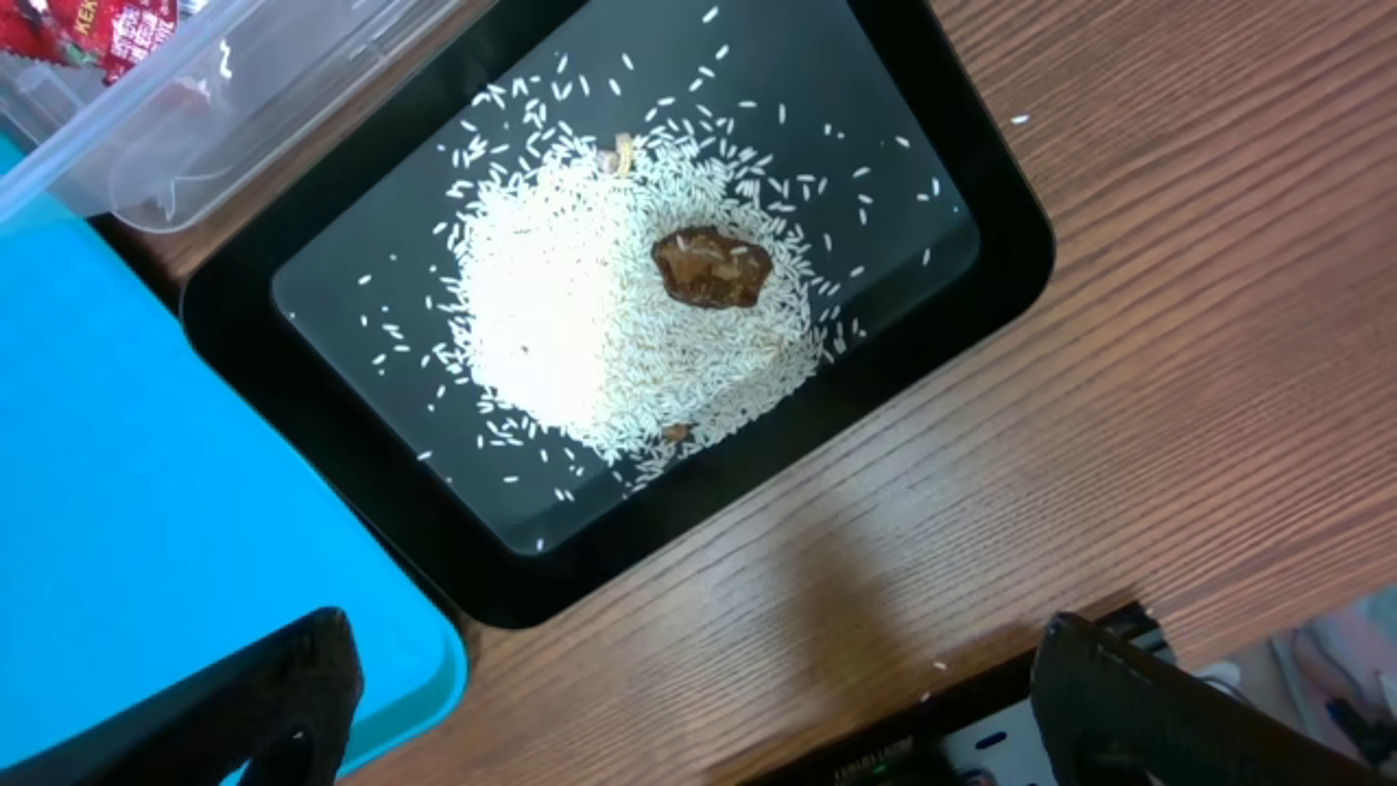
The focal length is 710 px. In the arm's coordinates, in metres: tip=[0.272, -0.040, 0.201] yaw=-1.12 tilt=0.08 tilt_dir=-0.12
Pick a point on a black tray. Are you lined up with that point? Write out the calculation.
Black tray: pixel (273, 356)
Going straight down, the gripper lands at: (675, 304)
Error right in the image ≈ -0.162 m
Error up in the image ≈ -0.024 m
Image right, in the arm's axes = (cos(yaw), sin(yaw)) = (cos(-1.12), sin(-1.12)) = (0.436, -0.900)
Image up, in the arm's axes = (-sin(yaw), cos(yaw)) = (0.900, 0.436)
Move = error right · image right + error up · image up = -0.162 · (0.436, -0.900) + (-0.024) · (0.900, 0.436) = (-0.092, 0.135) m
Goal = tip + move = (0.272, -0.040) + (-0.092, 0.135) = (0.180, 0.095) m
Distance to move = √((-0.092)² + 0.135²) = 0.163 m
Lined up (within 0.02 m)? 0.163 ≥ 0.02, so no
